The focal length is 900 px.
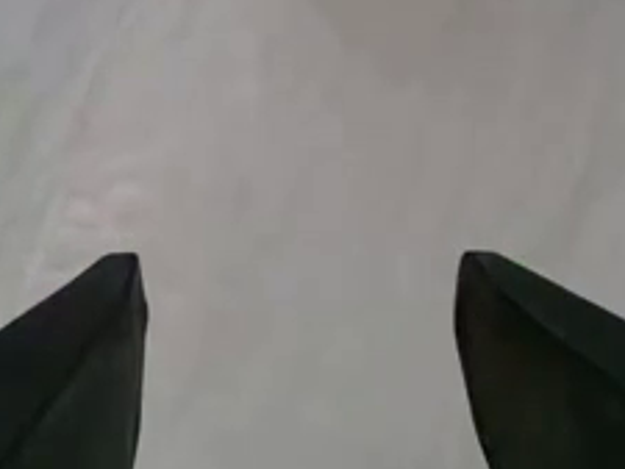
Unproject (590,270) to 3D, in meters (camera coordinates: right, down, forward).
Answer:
(0.072, 0.009, 0.249)

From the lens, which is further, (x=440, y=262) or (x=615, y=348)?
(x=440, y=262)

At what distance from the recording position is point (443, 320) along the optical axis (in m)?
0.233

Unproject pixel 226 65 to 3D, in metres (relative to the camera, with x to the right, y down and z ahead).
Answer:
(-0.026, -0.050, 0.262)

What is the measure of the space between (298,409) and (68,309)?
13.1cm

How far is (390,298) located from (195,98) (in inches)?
3.09

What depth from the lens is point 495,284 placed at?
3.85 inches

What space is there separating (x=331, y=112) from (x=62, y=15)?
3.38 inches

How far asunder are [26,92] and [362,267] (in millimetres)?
104

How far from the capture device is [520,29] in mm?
293

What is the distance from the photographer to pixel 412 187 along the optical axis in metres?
0.252

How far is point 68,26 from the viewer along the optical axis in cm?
25.8

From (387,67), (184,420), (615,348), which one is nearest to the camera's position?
(615,348)

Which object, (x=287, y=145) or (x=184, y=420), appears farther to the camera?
(x=287, y=145)

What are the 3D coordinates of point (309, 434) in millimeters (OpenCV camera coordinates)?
(-1, 45, 211)

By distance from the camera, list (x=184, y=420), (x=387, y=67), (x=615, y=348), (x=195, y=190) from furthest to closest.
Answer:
1. (x=387, y=67)
2. (x=195, y=190)
3. (x=184, y=420)
4. (x=615, y=348)

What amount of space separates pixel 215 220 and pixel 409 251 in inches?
2.03

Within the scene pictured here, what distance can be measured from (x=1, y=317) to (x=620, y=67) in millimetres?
203

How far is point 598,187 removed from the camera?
26.5 centimetres

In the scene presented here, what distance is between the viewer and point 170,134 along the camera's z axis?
0.805 ft

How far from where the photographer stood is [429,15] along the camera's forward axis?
0.288 meters

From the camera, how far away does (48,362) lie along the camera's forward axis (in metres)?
0.076
